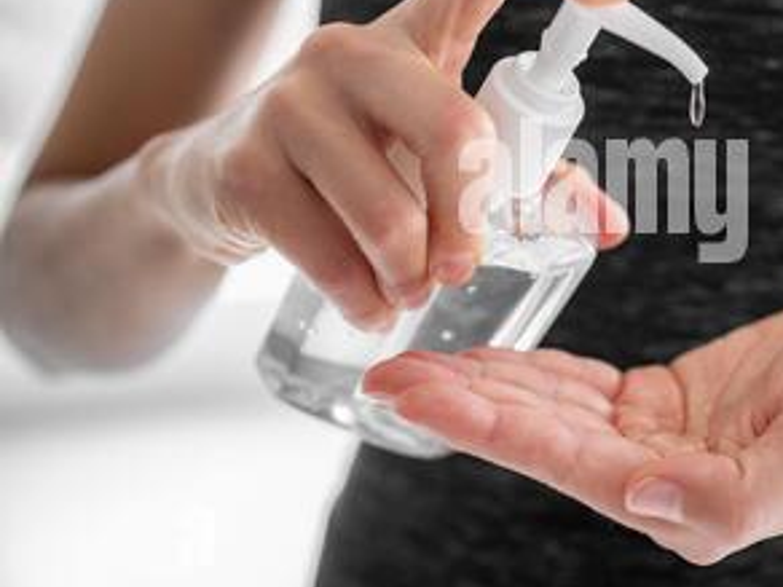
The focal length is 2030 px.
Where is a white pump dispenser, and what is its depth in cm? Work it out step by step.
Location: (510, 239)
Endpoints: (333, 422), (650, 20)
Span in the image = √((650 - 333)² + (422 - 20)²) = 512 px
Physical span ≈ 13.5 cm
Depth = focal length × physical span / span in the image = 2030 × 13.5 / 512 = 53.5 cm
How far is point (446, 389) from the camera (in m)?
0.451
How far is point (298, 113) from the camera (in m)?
0.437
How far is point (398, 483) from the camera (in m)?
0.608
